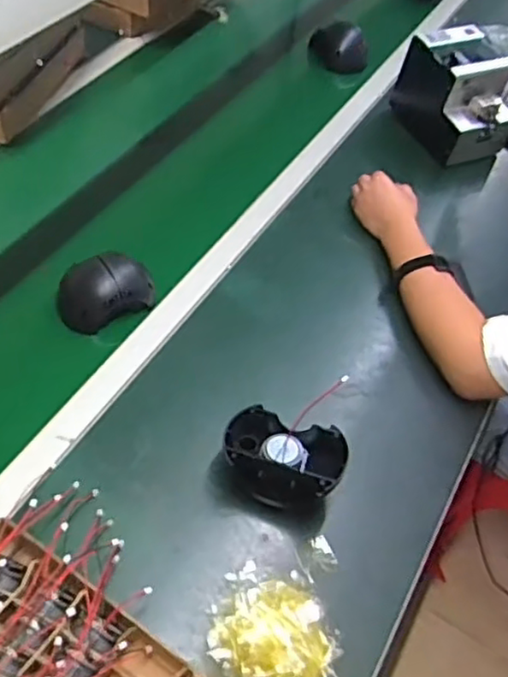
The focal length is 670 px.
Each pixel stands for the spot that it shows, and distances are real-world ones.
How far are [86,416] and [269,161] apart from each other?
1.175m

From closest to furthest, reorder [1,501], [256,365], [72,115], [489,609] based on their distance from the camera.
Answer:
[1,501] < [256,365] < [72,115] < [489,609]

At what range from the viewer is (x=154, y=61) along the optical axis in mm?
1347

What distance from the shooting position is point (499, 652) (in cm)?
141.8

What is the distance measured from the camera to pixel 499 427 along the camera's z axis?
1093 mm

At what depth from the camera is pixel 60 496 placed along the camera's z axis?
2.244 ft

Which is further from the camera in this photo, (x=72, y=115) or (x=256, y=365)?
(x=72, y=115)

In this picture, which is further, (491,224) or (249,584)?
(491,224)

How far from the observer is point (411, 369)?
2.968 feet

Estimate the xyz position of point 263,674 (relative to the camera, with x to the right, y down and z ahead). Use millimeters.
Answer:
(8, 290, 579)

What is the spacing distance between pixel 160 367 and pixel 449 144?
660mm

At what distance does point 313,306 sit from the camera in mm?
957

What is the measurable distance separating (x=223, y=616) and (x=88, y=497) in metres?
0.194

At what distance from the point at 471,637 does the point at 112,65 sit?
4.492 feet

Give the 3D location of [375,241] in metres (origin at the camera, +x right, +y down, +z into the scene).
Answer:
(0.186, -0.148, 1.029)

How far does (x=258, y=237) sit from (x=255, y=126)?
103.4 cm

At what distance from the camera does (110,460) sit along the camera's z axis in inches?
29.80

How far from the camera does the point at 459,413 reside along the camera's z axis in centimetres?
84.8

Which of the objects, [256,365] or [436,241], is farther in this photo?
[436,241]

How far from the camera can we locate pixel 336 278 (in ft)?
3.237

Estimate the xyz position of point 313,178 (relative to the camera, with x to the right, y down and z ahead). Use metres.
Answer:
(0.097, -0.262, 1.097)

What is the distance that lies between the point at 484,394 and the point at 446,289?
14.6 centimetres

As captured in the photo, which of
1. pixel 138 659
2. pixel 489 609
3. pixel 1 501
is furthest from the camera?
pixel 489 609
